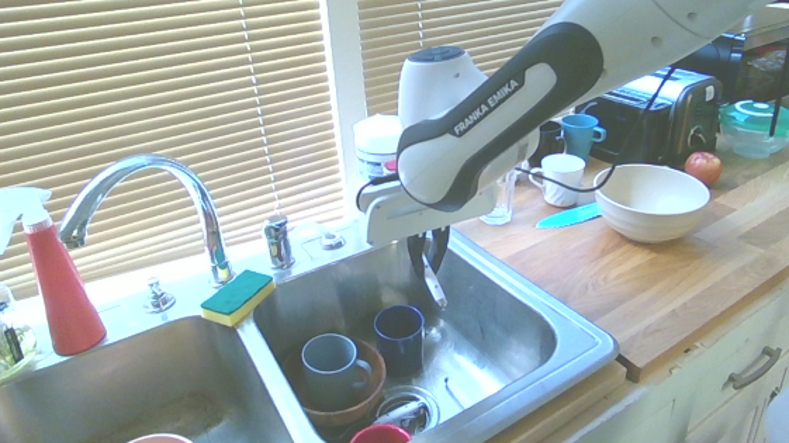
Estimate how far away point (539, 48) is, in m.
0.440
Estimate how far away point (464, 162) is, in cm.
51.7
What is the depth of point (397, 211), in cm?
72.1
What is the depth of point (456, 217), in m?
0.765
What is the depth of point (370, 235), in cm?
71.9
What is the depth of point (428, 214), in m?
0.741
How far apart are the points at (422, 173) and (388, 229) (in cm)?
20.3
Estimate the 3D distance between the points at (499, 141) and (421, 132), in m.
0.088
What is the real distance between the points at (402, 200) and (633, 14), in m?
0.383
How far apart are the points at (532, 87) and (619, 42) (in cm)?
7.4
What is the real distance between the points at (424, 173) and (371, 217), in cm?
18.4
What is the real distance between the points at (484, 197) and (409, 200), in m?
0.117
